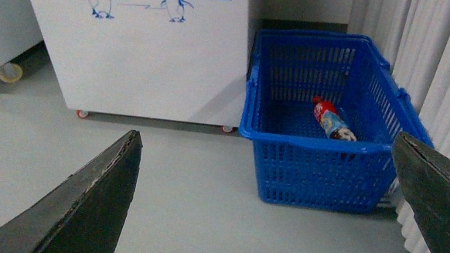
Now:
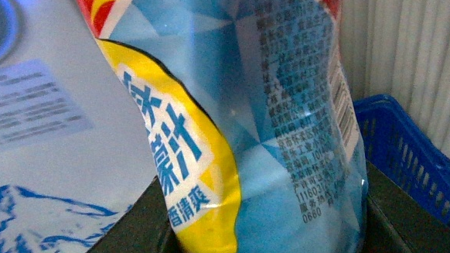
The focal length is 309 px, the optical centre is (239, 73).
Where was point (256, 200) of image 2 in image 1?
out of view
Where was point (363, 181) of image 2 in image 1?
on the gripper
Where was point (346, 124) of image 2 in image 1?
moved
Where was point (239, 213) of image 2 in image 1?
out of view
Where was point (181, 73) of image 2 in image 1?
out of view
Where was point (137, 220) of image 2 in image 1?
on the gripper
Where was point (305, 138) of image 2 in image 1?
out of view
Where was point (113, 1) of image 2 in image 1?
out of view
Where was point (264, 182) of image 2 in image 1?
out of view
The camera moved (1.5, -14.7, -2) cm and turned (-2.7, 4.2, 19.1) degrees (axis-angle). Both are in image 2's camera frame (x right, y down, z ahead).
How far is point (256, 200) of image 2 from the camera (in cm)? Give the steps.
Match in image 1: out of view, so can't triangulate
Depth by eye ≈ 6.0 cm
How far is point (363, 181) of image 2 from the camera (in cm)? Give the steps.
Match in image 1: it moves with the camera, so can't triangulate
Depth by eye ≈ 7.5 cm
